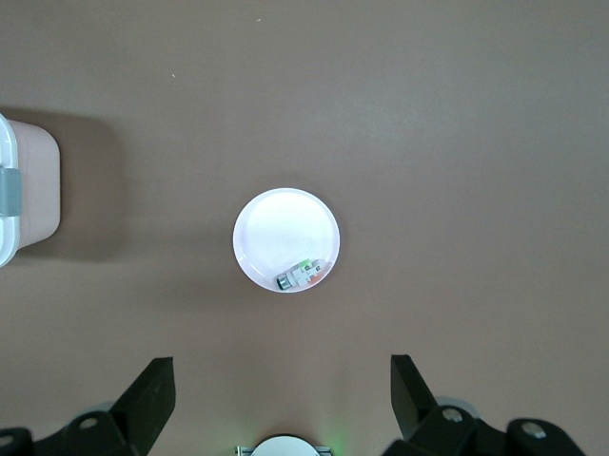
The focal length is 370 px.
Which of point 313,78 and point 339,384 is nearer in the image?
point 313,78

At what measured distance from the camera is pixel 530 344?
682 mm

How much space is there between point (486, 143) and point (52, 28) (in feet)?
2.456

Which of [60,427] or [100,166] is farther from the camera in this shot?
[60,427]

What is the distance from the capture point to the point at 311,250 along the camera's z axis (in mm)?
654

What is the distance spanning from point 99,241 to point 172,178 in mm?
179

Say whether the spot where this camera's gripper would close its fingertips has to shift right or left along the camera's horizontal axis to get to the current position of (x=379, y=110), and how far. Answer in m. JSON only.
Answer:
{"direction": "right", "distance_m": 0.133}

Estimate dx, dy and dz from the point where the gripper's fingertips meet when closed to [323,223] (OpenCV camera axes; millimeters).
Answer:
(40, -70, 481)

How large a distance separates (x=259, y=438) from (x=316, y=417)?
121mm

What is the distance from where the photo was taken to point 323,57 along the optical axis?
0.605m

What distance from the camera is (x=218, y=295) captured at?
67.2 cm

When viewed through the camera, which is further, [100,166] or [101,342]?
[101,342]

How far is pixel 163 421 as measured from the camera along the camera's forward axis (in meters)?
0.137

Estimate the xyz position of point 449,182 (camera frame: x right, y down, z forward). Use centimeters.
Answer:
(24.8, -8.1, 63.6)

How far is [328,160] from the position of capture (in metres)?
0.632

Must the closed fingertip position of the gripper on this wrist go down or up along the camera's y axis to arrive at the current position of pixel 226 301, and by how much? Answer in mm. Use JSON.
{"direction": "down", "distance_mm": 72}

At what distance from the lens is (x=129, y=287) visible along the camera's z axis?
67.0 centimetres

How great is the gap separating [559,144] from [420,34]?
0.304 meters

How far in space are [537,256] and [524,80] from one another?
305 mm

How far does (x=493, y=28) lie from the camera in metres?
0.595

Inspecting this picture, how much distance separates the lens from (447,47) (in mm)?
601

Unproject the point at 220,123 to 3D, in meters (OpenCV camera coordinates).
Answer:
(-0.146, -0.179, 0.623)

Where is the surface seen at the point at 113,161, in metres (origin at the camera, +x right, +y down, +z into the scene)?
(-0.335, -0.117, 0.635)

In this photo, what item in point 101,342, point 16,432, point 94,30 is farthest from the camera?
point 101,342

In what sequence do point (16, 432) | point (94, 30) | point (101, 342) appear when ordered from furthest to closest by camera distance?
point (101, 342), point (94, 30), point (16, 432)

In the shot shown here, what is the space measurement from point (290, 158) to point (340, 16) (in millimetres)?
242

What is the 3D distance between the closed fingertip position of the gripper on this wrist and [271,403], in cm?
61.0
